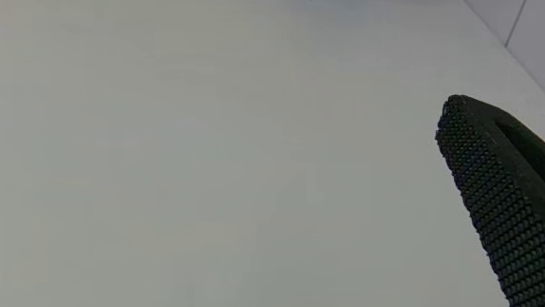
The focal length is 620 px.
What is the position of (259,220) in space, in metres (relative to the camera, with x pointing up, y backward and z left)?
(-0.033, -0.312, 0.008)

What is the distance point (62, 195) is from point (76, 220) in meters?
0.021

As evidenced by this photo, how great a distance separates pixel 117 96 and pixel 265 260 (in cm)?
15.2

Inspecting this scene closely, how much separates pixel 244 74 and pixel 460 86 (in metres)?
0.145

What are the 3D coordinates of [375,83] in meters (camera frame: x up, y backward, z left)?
(0.047, -0.431, -0.066)

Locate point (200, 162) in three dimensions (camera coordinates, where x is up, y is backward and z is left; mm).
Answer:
(-5, -341, 40)

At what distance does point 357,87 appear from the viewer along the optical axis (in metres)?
0.423

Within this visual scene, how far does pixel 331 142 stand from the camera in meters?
0.373

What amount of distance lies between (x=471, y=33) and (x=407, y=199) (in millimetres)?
219

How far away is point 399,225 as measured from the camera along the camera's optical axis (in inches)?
12.82

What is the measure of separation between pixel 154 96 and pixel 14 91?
88 millimetres

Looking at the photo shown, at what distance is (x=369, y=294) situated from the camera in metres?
0.286

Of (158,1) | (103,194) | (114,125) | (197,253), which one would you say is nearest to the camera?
(197,253)

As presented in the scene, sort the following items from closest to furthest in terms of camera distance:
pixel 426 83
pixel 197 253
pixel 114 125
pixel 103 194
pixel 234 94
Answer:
pixel 197 253 → pixel 103 194 → pixel 114 125 → pixel 234 94 → pixel 426 83

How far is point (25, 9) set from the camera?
1.482ft

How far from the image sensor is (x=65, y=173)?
12.43 inches

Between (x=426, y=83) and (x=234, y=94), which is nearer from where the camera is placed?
(x=234, y=94)

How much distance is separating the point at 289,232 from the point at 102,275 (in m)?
0.094

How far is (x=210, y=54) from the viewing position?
43.2 cm

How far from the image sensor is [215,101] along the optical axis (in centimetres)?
38.9

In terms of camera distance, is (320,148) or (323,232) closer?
(323,232)

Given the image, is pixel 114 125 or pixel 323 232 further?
pixel 114 125

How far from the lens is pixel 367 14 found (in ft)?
1.690
